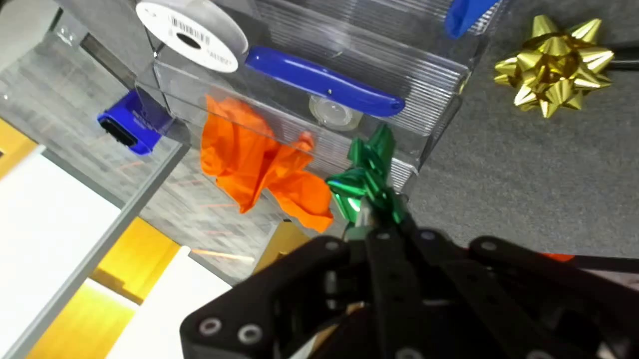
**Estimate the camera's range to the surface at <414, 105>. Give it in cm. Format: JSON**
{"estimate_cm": 29}

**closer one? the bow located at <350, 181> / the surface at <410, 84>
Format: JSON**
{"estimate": "bow located at <350, 181>"}

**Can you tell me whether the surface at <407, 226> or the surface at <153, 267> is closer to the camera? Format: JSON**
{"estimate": "surface at <407, 226>"}

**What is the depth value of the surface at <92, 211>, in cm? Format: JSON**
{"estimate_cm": 399}

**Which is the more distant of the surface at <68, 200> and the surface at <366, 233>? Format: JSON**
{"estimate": "surface at <68, 200>"}

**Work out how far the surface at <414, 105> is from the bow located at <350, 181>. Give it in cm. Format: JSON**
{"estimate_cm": 15}

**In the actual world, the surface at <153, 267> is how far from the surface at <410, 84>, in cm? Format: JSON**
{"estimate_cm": 487}

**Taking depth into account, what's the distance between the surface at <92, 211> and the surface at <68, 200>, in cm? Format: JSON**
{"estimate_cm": 25}

